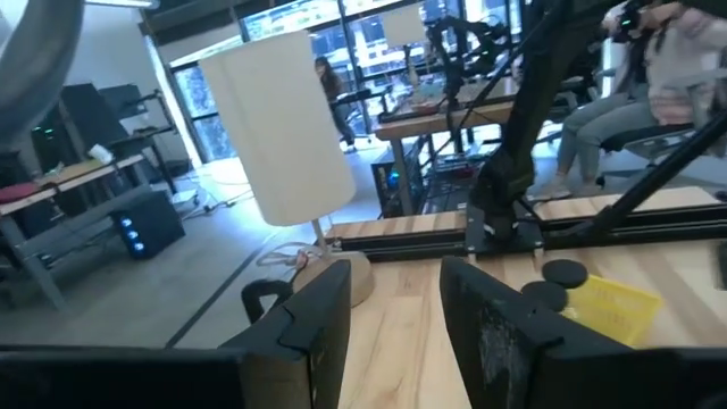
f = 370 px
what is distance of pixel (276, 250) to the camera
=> 65.6 cm
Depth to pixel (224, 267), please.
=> 281.6 cm
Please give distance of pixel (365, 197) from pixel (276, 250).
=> 251.2 cm
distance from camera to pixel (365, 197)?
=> 315.8 cm
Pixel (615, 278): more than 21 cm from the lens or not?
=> Yes
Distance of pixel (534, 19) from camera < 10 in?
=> No
